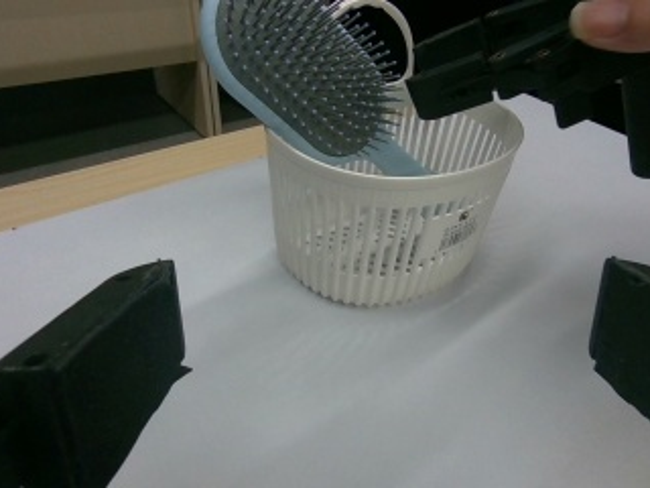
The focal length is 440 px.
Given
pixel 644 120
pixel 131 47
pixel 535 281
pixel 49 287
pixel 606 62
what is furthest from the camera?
pixel 131 47

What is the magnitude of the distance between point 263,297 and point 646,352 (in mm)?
233

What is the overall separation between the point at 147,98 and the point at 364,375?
2119 millimetres

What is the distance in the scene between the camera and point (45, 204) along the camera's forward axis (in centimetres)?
37.4

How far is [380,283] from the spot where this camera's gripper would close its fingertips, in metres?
0.154

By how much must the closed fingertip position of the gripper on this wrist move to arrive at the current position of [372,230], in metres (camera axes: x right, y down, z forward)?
(0.009, -0.014, 0.124)

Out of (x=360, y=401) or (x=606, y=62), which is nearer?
(x=606, y=62)

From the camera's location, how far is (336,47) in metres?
0.232

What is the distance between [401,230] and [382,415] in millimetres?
97

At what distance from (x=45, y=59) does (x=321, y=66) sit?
144.4cm

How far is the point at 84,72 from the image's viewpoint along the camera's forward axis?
4.603 ft

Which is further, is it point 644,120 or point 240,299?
point 240,299

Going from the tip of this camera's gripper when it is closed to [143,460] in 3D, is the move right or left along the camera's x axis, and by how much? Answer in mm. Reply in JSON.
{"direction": "left", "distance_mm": 100}

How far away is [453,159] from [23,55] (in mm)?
1448

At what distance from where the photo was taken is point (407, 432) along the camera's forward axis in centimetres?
22.1

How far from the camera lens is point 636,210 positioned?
1.274 ft

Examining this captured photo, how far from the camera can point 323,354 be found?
25.5 cm

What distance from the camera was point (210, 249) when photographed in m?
0.319

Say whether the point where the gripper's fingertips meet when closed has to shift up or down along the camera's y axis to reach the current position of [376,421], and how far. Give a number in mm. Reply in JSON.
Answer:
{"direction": "down", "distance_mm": 85}

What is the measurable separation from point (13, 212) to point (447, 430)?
36.0cm

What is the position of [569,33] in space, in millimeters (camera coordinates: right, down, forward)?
(107, -92, 185)

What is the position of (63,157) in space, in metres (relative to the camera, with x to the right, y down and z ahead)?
(-0.946, -0.314, 1.642)

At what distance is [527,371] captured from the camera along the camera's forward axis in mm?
252

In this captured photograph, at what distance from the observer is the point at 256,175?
39.7 cm

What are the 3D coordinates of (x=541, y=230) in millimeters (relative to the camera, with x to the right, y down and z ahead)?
(182, -11, 359)

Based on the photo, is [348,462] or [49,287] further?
[49,287]

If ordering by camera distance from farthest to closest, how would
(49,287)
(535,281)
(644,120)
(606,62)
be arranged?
1. (535,281)
2. (49,287)
3. (644,120)
4. (606,62)
